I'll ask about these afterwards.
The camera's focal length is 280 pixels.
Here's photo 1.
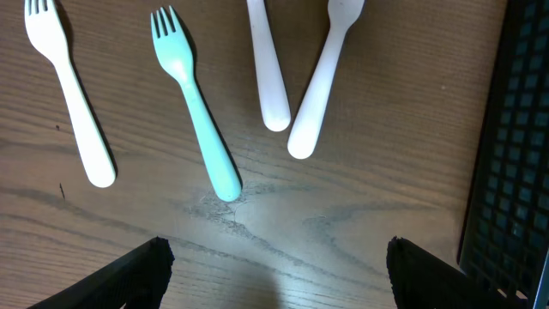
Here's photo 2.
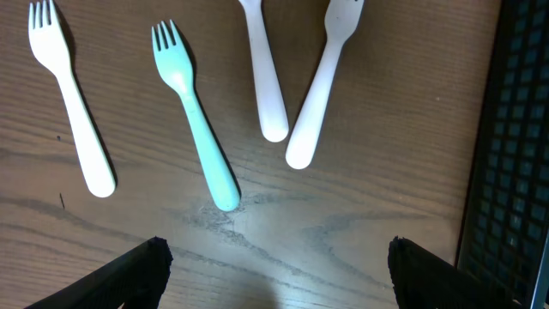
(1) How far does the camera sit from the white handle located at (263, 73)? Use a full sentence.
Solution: From the lens, the white handle located at (263, 73) is about 8.5 in away.
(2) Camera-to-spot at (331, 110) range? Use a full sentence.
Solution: Along the camera's viewing axis, the spot at (331, 110) is 9.0 in out.
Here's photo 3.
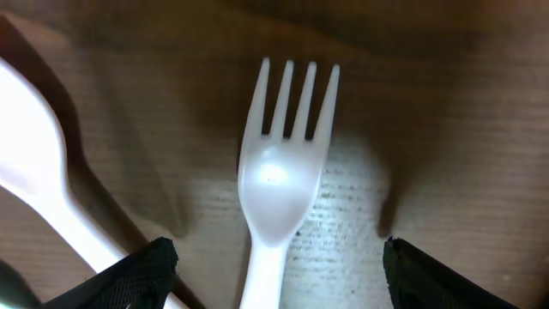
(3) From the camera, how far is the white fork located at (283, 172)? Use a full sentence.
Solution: The camera sees the white fork located at (283, 172) at a depth of 3.3 in.
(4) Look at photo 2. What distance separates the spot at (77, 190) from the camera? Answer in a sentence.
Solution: The camera's distance to the spot at (77, 190) comes out to 9.4 in.
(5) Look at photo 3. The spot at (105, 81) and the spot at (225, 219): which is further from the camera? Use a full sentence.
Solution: Depth comparison of the spot at (105, 81) and the spot at (225, 219): the farther is the spot at (225, 219).
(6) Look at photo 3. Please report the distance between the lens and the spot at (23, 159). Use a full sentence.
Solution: The distance between the lens and the spot at (23, 159) is 3.1 in.
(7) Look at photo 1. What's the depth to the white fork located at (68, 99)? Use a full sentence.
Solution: From where the picture was taken, the white fork located at (68, 99) is about 8.6 in away.
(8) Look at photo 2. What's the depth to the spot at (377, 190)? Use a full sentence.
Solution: From the lens, the spot at (377, 190) is about 9.4 in away.
